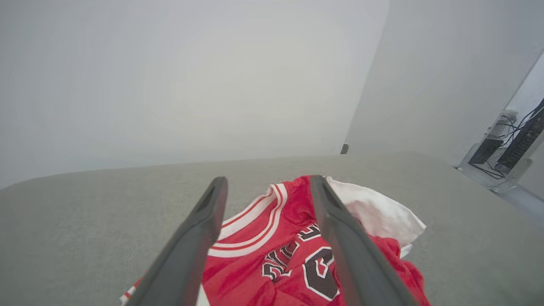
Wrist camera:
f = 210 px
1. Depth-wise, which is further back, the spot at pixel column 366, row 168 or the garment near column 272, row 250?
The spot at pixel column 366, row 168.
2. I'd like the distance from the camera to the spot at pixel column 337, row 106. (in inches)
27.9 in.
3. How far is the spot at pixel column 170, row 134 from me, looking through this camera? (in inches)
23.0 in.
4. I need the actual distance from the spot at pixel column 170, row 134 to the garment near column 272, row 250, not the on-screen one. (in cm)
46.4 cm.
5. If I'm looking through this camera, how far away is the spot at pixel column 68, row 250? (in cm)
25.2 cm.
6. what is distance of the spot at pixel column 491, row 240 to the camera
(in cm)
34.4 cm.
